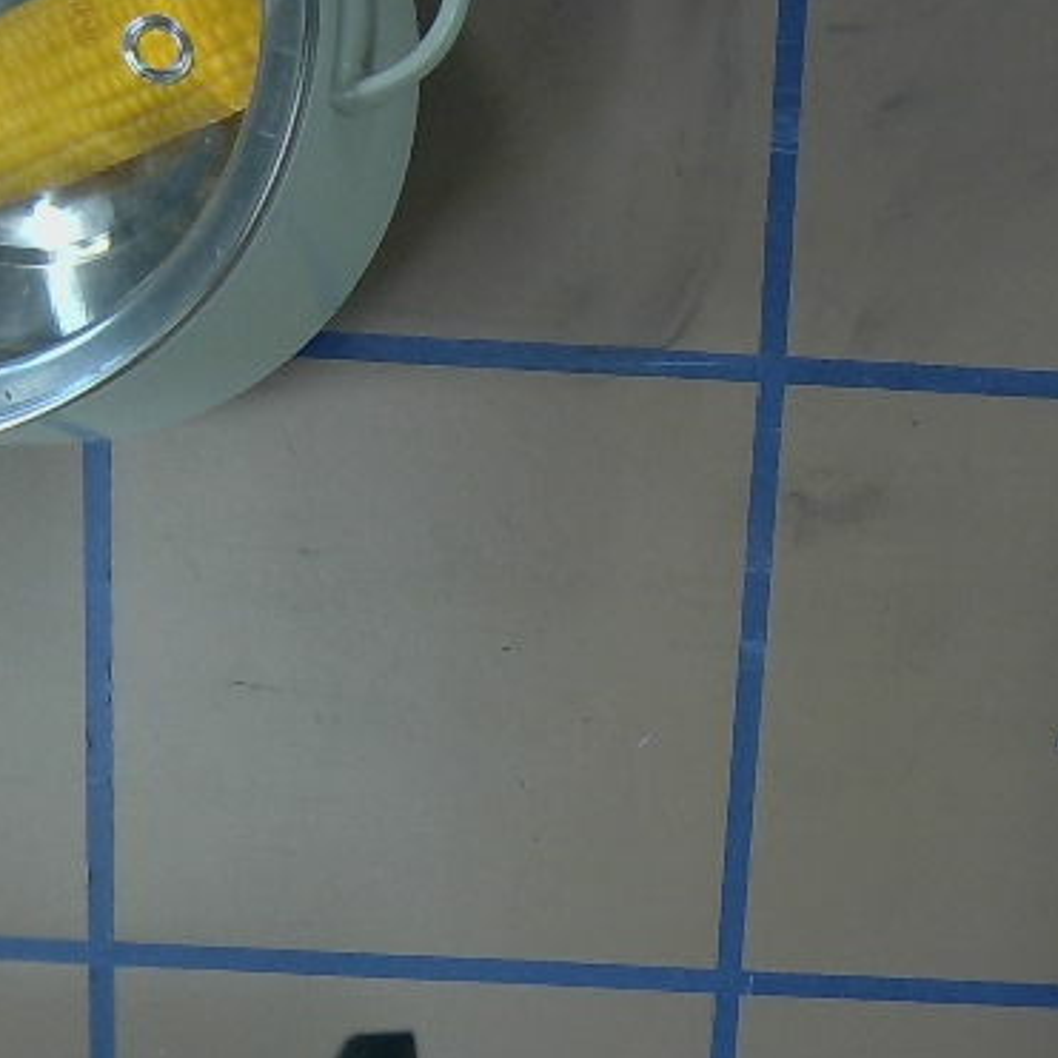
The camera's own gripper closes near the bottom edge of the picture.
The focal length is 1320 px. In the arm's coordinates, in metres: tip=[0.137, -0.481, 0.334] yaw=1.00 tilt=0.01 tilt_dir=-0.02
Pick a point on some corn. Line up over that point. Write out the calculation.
Corn: at (38, 84)
Going straight down, the gripper lands at: (742, 627)
Error right in the image ≈ -0.196 m
Error up in the image ≈ 0.175 m
Image right, in the arm's axes = (cos(yaw), sin(yaw)) = (cos(1.00), sin(1.00)) = (0.540, 0.841)
Image up, in the arm's axes = (-sin(yaw), cos(yaw)) = (-0.841, 0.540)
Move = error right × image right + error up × image up = -0.196 × (0.540, 0.841) + 0.175 × (-0.841, 0.540) = (-0.253, -0.070) m
Target = tip + move = (0.137, -0.481) + (-0.253, -0.070) = (-0.116, -0.551) m
Length of the move = √((-0.253)² + (-0.070)²) = 0.263 m
Lined up before moving (within 0.02 m)? 0.263 ≥ 0.02, so no
